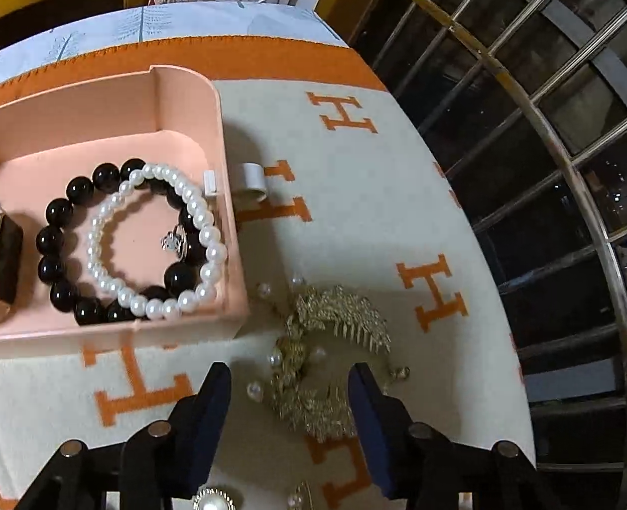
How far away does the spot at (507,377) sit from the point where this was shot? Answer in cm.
18.4 cm

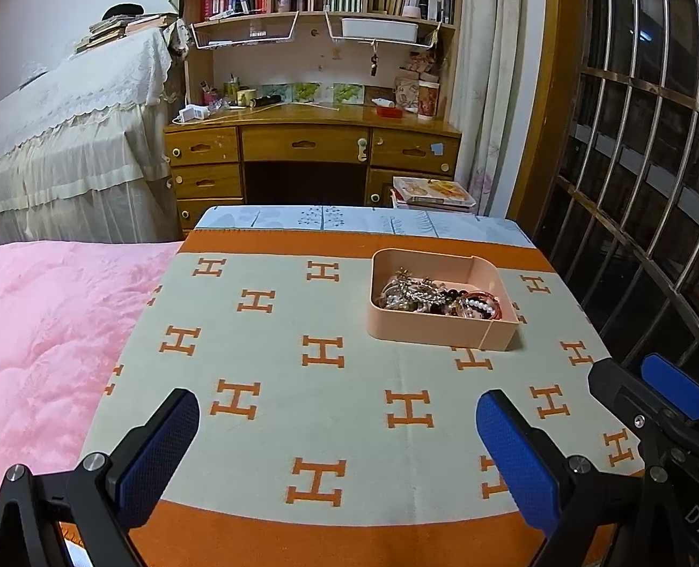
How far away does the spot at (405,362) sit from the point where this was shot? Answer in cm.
35.3 cm

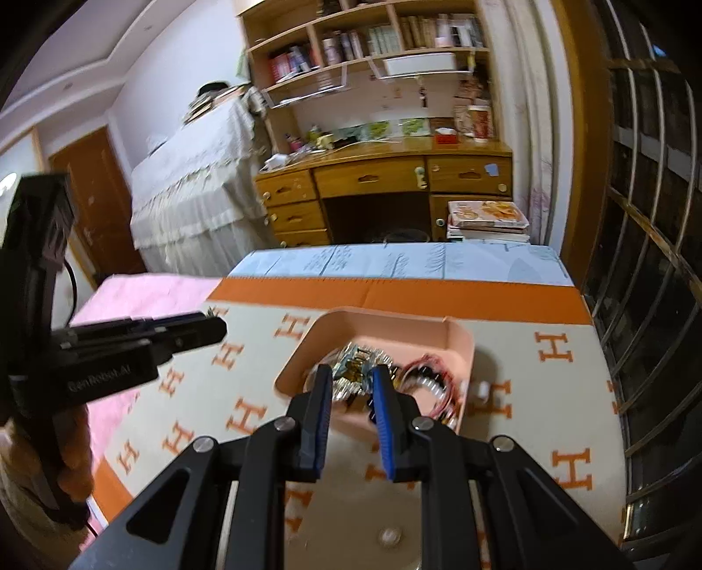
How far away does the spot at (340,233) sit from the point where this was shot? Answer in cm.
134.3 cm

